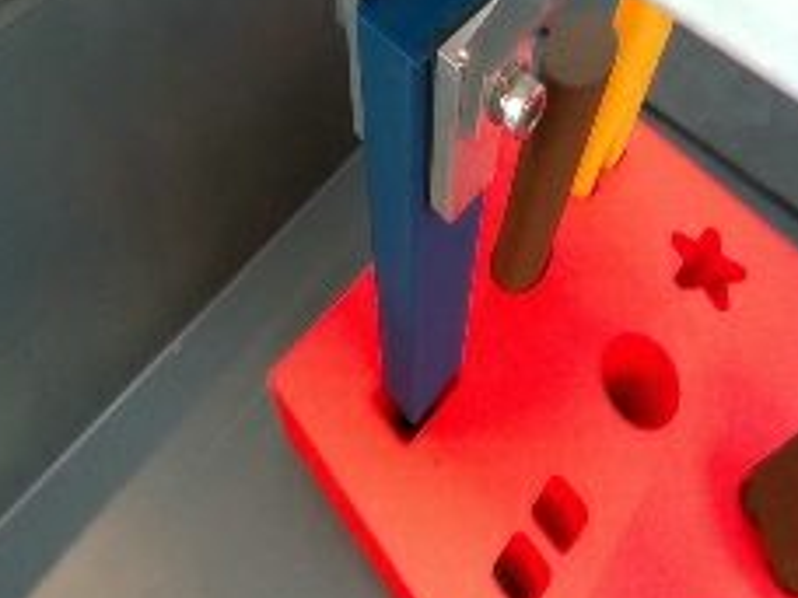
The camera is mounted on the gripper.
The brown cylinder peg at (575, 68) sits 186 millimeters from the camera.
